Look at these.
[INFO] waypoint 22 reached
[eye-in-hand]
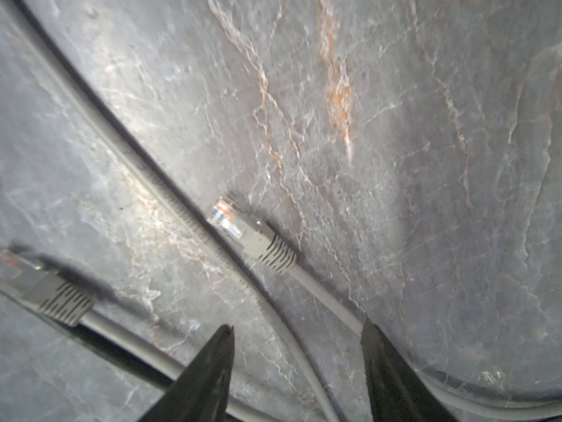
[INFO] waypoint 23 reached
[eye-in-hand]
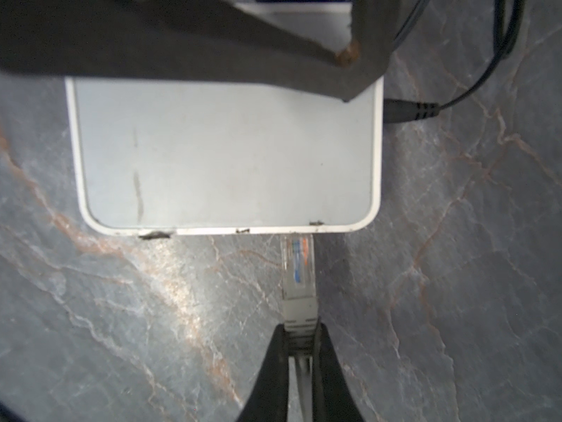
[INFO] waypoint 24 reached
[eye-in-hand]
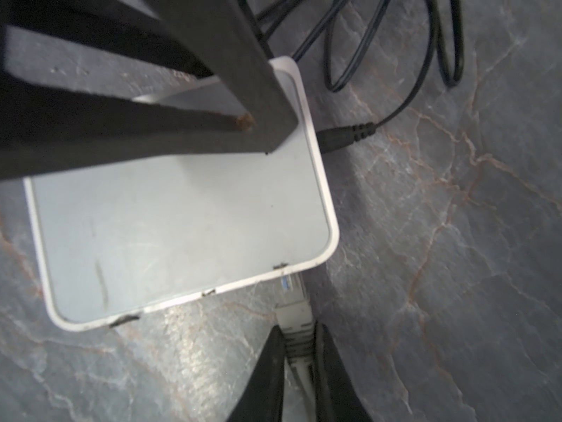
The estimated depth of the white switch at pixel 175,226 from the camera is 8.5 cm.
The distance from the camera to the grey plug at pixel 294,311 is 8.8 cm.
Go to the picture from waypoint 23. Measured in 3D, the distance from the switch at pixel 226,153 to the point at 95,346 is 10.9 cm.
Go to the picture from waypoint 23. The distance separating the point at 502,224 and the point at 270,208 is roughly 10.5 cm.
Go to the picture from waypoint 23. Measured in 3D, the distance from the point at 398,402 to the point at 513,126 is 13.1 cm.
